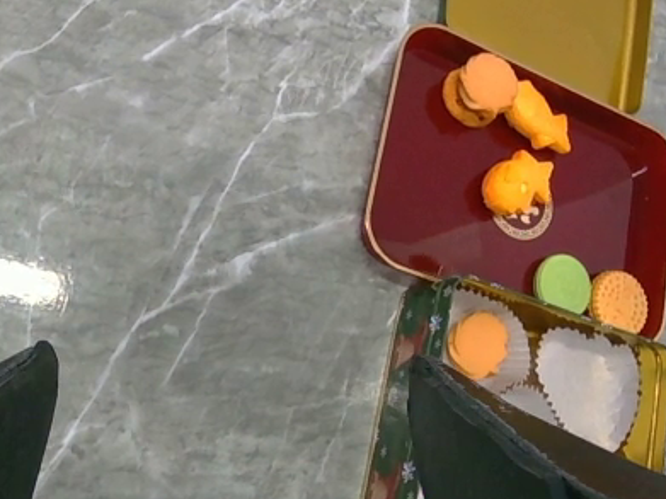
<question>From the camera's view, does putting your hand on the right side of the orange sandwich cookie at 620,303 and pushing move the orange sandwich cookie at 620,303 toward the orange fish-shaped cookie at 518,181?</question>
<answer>Yes.</answer>
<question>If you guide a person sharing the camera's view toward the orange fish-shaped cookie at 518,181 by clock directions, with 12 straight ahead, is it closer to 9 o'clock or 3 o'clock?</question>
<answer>3 o'clock.</answer>
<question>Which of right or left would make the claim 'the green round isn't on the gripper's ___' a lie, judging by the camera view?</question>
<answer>Right.</answer>
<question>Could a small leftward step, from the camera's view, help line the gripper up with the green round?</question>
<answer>No.</answer>
